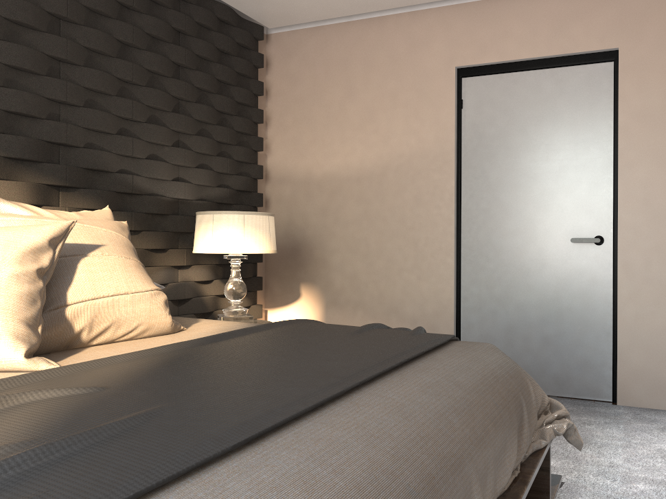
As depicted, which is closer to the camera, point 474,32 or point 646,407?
point 646,407

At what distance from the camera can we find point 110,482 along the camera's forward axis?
0.86 m

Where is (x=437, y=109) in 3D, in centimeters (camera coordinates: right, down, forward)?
(69, -92, 392)

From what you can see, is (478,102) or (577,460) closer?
(577,460)

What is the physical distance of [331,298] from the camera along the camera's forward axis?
4.32m

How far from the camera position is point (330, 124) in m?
4.32

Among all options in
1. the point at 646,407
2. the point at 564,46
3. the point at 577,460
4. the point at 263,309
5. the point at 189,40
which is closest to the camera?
the point at 577,460

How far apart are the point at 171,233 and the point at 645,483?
108 inches

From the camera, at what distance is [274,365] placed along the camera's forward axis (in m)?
1.50

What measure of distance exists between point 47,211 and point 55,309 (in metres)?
0.65

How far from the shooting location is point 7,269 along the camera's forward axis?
158cm

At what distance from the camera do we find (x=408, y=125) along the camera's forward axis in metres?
4.02

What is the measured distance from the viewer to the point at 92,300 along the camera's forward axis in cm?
184

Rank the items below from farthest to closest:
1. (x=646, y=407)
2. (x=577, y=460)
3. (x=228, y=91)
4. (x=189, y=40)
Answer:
(x=228, y=91), (x=189, y=40), (x=646, y=407), (x=577, y=460)

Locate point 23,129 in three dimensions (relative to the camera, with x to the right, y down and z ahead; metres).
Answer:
(-1.37, -0.54, 2.84)

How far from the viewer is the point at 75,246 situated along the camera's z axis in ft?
6.27

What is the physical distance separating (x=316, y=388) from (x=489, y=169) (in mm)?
2837

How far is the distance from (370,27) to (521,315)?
2207mm

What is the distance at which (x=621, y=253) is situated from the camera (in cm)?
337

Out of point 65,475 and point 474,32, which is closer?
point 65,475

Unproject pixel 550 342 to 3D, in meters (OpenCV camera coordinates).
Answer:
(1.34, 0.57, 3.63)

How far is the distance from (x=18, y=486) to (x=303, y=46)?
3993 millimetres

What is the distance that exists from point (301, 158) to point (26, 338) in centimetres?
307
